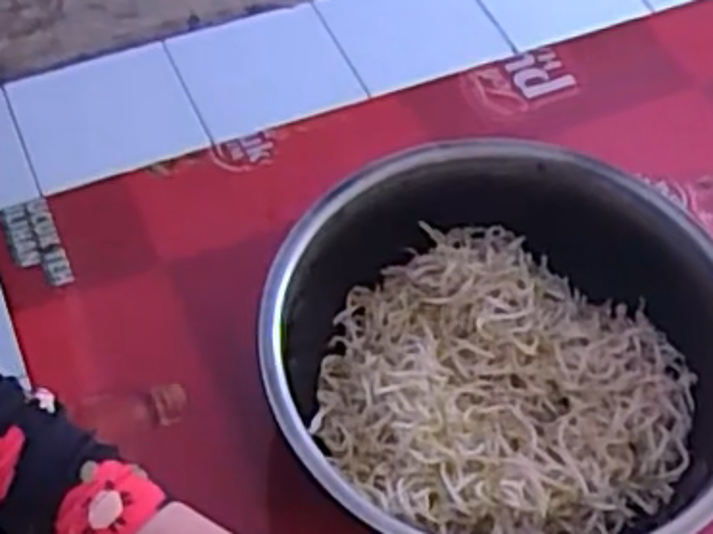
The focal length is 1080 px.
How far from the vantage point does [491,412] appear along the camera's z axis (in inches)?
27.28

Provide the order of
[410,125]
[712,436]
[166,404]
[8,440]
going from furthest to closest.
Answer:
[410,125] → [166,404] → [712,436] → [8,440]

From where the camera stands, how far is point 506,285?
72.2 centimetres

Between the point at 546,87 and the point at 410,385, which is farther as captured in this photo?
the point at 546,87

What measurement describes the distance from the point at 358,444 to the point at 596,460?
147mm

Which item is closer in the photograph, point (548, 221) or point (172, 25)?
point (548, 221)

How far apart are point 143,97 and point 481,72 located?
118.3cm

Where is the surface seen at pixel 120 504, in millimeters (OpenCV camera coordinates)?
(-88, 89, 402)

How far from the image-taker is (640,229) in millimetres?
699

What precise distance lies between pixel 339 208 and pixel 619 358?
211 millimetres

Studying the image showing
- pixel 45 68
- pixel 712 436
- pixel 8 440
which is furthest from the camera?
pixel 45 68

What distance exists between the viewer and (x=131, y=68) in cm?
197.2

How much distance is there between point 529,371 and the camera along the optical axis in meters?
0.707

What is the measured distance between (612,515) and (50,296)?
1.365 feet

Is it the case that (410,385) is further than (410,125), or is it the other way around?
(410,125)

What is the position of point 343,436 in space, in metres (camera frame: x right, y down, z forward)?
(-0.009, 0.107, 0.681)

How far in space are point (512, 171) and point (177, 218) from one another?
270mm

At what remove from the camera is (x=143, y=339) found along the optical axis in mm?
778

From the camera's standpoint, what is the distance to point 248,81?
2010 millimetres

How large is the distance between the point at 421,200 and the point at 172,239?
208 mm

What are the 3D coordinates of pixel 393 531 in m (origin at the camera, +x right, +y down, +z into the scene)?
(0.019, 0.137, 0.559)

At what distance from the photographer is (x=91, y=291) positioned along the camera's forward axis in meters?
0.777

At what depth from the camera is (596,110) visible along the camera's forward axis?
35.58 inches
